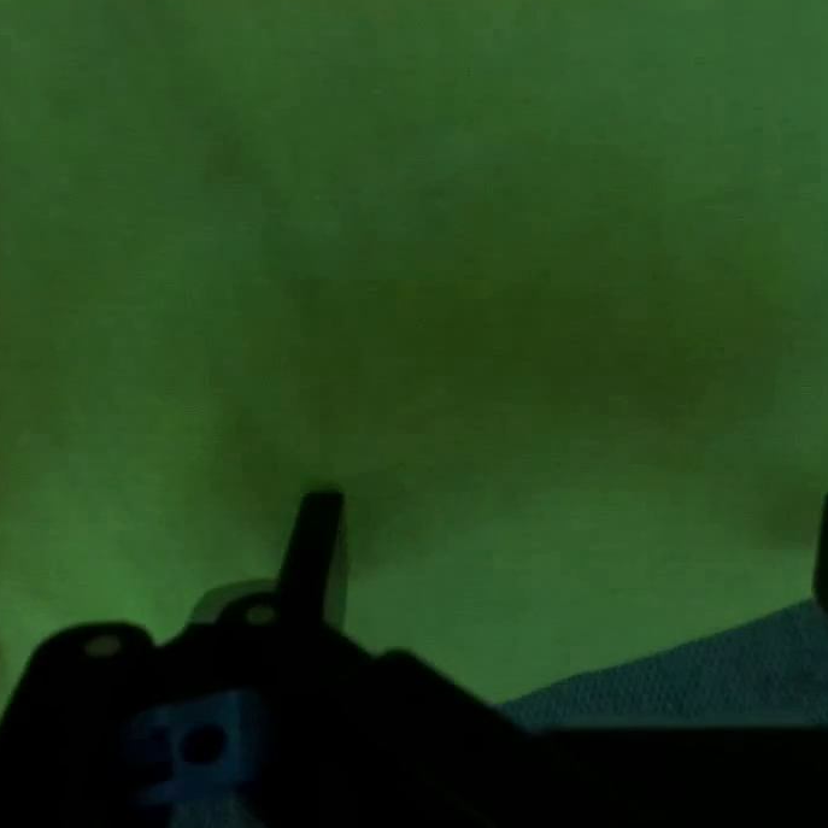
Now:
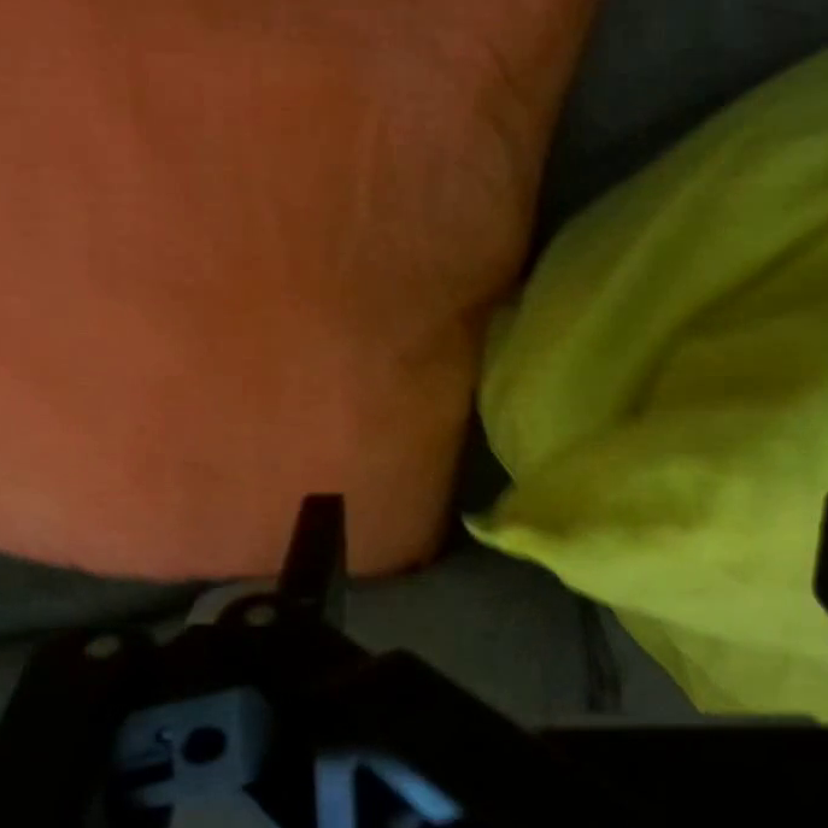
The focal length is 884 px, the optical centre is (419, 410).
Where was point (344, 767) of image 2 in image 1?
on the gripper
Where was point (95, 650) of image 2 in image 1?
on the gripper
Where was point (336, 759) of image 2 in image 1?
on the gripper
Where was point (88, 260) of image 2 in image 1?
out of view
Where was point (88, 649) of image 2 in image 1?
on the gripper
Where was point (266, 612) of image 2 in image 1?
on the gripper
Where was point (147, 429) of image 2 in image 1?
out of view
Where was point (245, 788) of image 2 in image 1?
on the gripper
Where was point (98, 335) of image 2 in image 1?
out of view
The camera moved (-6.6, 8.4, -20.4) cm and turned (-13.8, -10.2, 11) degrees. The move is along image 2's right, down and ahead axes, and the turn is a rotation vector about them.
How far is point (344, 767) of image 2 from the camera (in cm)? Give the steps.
Match in image 1: it moves with the camera, so can't triangulate
Depth by eye ≈ 9.4 cm
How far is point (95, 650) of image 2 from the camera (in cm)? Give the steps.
Match in image 1: it moves with the camera, so can't triangulate
Depth by eye ≈ 10.5 cm
